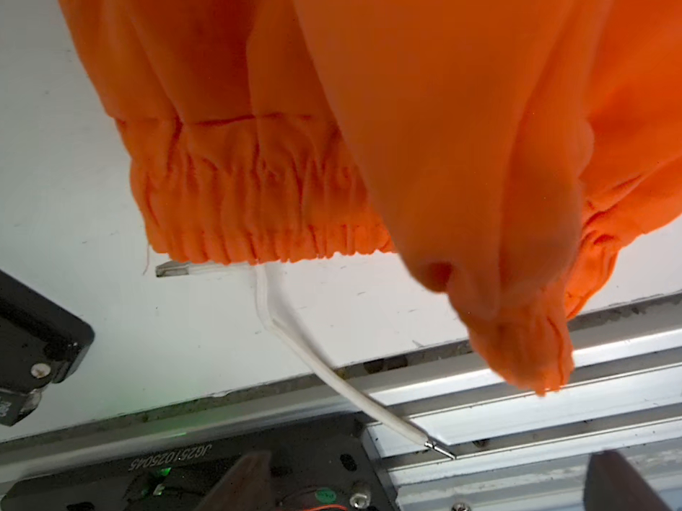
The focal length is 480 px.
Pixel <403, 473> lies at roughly 25.5 centimetres from the camera.
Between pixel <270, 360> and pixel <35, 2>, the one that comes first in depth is pixel <35, 2>.
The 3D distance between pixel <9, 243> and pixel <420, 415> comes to 18.7 centimetres.
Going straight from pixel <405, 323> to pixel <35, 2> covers 16.8 centimetres.
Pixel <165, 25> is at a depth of 12.4 centimetres.
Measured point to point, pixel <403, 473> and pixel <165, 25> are 21.6 centimetres apart.
